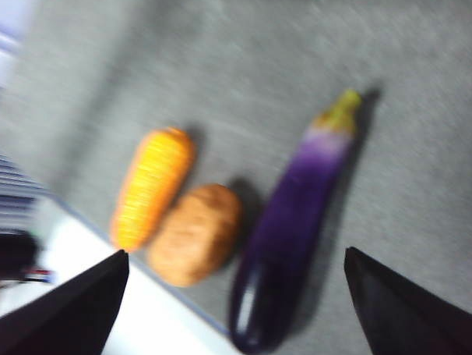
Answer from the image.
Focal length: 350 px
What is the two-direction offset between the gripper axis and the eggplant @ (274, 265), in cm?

2.4 centimeters to the right, 6.7 centimeters down

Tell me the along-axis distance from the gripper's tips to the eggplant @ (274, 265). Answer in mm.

about 90 millimeters

